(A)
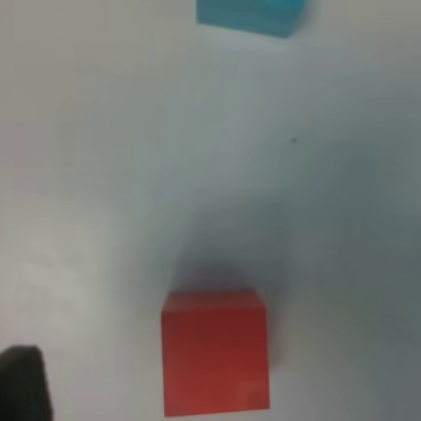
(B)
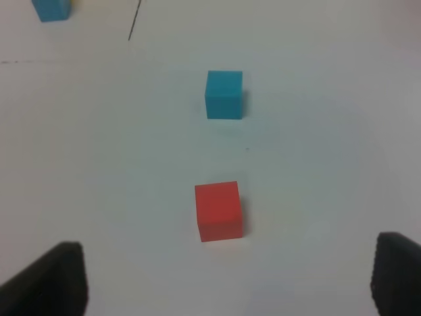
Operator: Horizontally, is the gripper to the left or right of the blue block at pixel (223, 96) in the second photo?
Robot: left
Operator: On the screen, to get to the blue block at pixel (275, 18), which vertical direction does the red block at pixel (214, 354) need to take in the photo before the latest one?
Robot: up
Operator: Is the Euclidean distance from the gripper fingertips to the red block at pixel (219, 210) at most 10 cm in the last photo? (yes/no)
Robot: no
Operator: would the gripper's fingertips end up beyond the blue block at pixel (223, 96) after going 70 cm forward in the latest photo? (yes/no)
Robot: yes
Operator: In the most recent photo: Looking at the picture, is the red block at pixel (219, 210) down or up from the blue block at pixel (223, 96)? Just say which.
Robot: down
